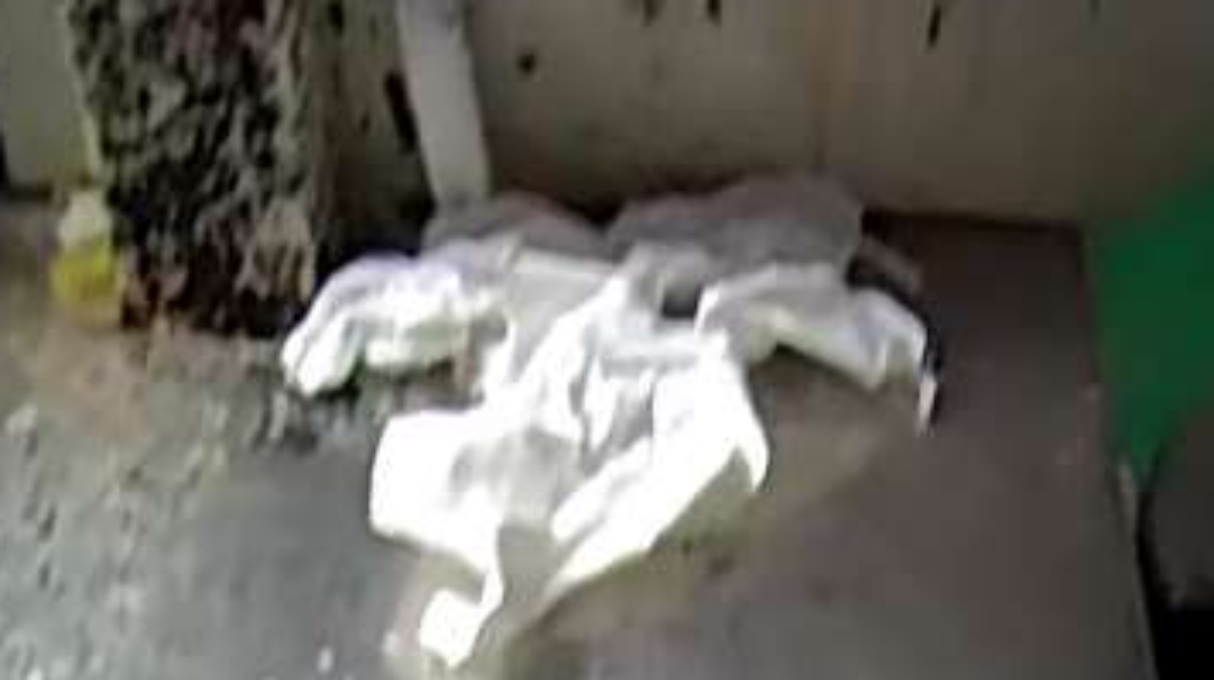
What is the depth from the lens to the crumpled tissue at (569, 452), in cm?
38.8
